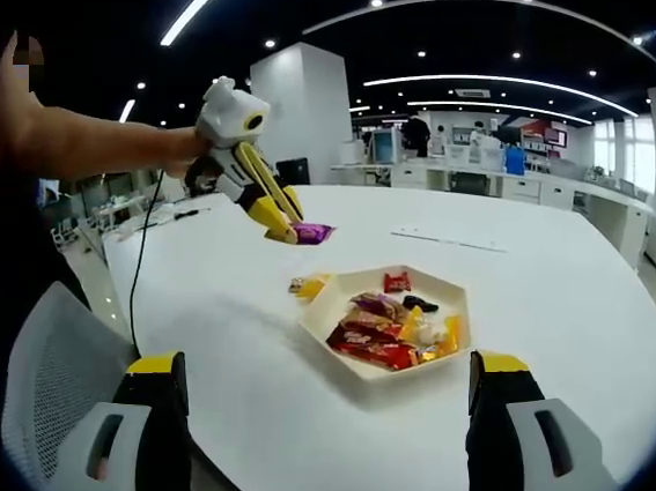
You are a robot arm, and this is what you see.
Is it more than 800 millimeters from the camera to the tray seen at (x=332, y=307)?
no

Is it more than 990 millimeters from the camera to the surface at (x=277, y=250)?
no

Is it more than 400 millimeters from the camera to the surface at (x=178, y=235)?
yes

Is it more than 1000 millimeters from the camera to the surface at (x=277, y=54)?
yes

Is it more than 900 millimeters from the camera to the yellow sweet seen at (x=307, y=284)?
no

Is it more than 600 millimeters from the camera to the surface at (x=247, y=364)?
no

